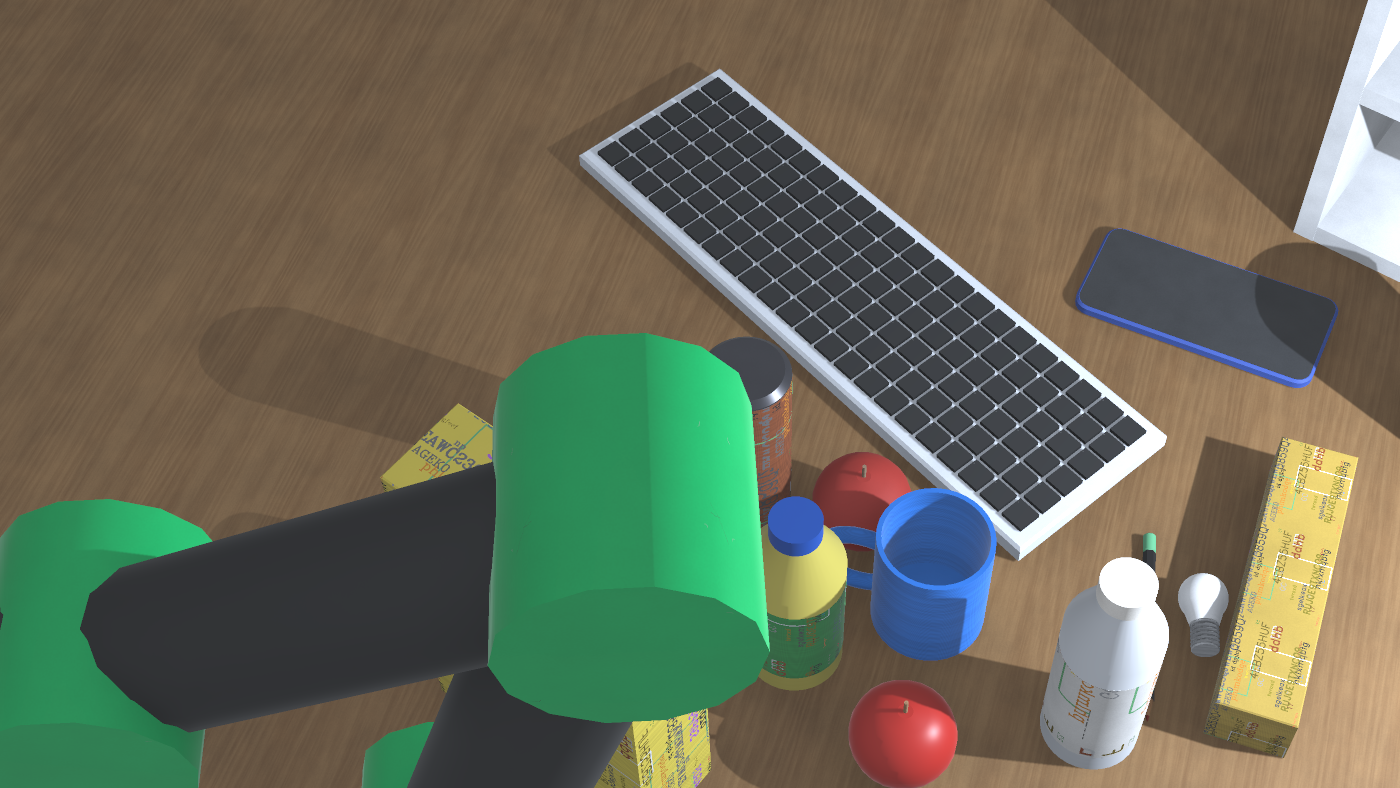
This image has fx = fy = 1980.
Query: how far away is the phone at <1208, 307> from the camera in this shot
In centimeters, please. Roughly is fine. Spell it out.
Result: one hundred thirty centimetres
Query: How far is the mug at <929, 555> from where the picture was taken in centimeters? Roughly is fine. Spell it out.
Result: one hundred nineteen centimetres
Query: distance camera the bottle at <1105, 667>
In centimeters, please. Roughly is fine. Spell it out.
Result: one hundred three centimetres
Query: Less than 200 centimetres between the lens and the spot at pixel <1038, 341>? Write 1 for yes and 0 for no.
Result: 1
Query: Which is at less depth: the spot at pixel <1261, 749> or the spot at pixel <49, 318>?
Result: the spot at pixel <1261, 749>
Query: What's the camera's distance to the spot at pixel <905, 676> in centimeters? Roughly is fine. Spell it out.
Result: one hundred sixteen centimetres
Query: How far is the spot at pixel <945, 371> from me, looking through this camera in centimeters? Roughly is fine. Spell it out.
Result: one hundred twenty-seven centimetres
